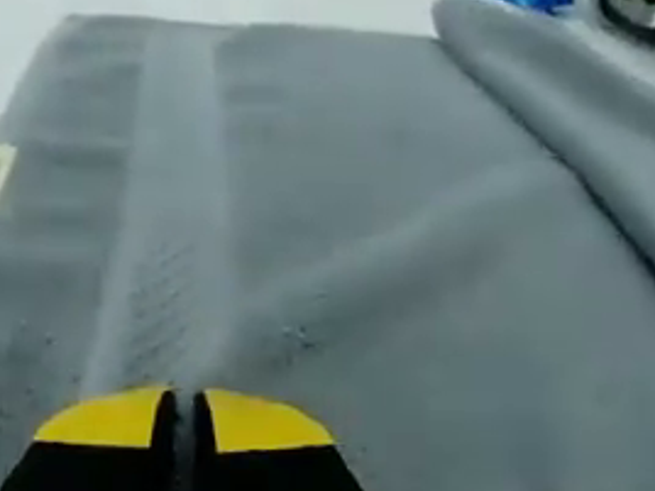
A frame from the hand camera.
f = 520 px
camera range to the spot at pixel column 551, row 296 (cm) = 17.0
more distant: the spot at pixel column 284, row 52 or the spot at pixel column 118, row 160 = spot at pixel column 284, row 52
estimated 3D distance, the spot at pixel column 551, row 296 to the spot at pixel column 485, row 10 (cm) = 21.3
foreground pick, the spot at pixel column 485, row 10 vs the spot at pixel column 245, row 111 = spot at pixel column 245, row 111
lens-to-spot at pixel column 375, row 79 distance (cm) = 26.8
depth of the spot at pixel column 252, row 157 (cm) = 19.6
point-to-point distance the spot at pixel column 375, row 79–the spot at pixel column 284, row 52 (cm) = 5.3
